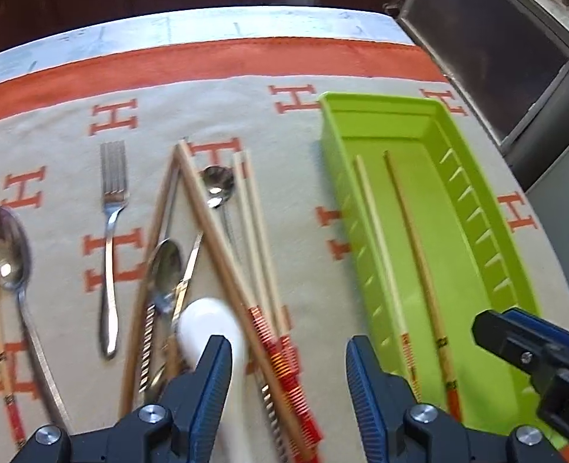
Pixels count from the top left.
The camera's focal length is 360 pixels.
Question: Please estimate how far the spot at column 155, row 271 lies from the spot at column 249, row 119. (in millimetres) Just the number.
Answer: 163

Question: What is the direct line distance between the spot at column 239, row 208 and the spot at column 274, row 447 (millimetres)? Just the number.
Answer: 162

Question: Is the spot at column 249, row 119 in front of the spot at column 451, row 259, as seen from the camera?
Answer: no

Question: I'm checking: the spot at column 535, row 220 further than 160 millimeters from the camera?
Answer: yes

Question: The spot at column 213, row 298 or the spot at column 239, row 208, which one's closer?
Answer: spot at column 213, row 298

